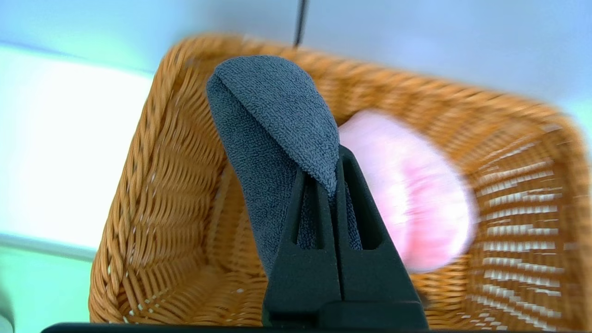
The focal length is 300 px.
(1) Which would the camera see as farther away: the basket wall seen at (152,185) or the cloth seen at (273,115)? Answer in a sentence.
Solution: The farther one is the basket wall.
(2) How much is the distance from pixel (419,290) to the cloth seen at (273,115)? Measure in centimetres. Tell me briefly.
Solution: About 20.9 centimeters, straight-line.
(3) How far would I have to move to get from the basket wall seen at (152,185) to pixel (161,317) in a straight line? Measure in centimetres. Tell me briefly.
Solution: Around 7.7 centimeters, point to point.
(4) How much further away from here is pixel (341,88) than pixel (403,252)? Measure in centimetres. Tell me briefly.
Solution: About 3.9 centimeters further away.
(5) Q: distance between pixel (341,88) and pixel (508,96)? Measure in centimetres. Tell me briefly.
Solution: Approximately 12.0 centimeters.
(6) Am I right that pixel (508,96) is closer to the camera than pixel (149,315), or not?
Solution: No.
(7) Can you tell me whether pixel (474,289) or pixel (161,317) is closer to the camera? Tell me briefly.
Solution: Pixel (161,317).
